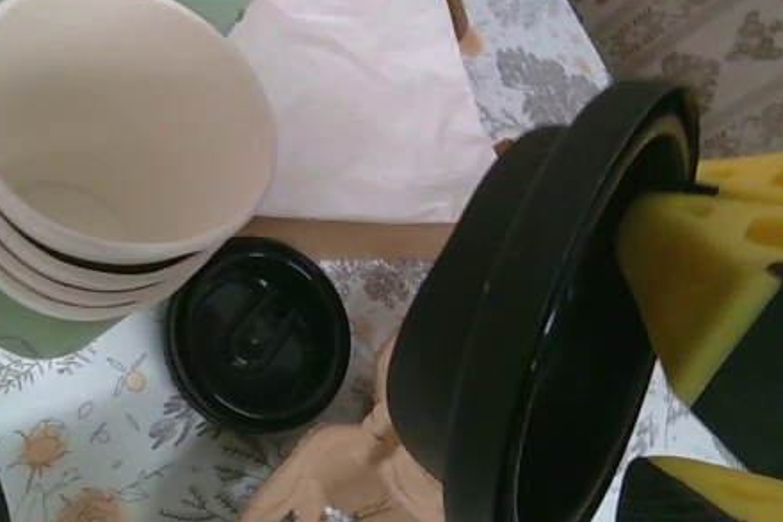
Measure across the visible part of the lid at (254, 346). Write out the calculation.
Physical size ≈ 8.8 cm
Opposite edges: (195, 409), (324, 274)
Size in the image = √((324 − 195)² + (409 − 274)²) = 187 px
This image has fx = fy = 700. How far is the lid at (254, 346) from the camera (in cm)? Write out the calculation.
Distance = focal length × physical size / size in the image = 700 × 8.8 / 187 = 32.9 cm
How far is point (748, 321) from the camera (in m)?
0.113
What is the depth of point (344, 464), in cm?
31.8
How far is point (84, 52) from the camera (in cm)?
22.0
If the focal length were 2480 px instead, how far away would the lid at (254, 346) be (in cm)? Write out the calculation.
Distance = focal length × physical size / size in the image = 2480 × 8.8 / 187 = 116.7 cm
